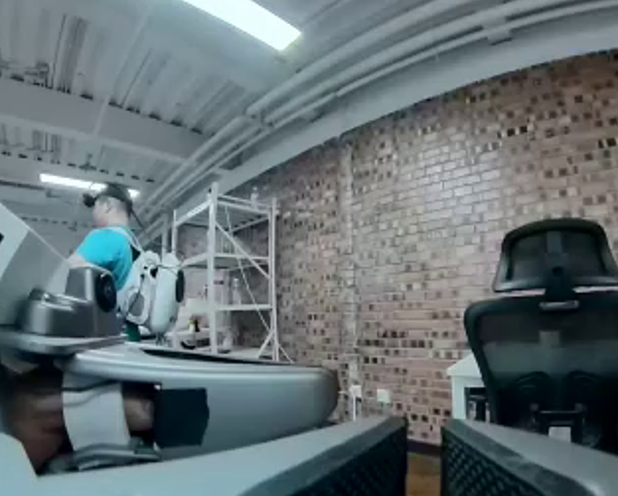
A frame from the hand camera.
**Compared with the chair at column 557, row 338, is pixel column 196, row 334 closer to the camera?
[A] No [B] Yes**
[A]

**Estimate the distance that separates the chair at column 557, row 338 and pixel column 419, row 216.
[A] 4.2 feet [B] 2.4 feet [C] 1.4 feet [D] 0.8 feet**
[A]

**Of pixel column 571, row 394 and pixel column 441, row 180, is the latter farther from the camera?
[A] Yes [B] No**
[A]

